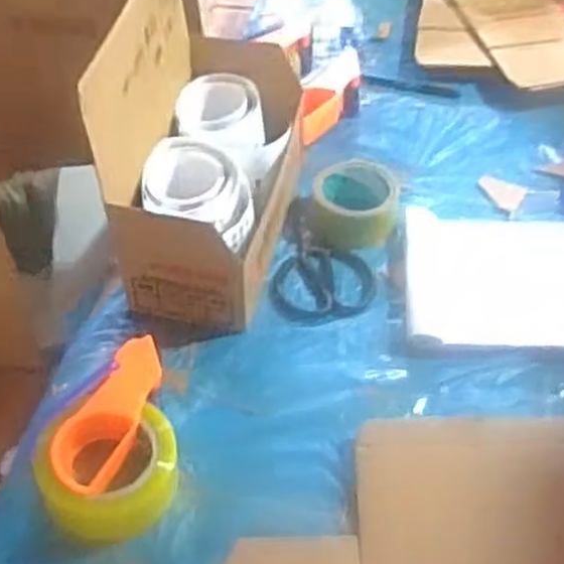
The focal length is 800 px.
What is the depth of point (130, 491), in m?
0.621
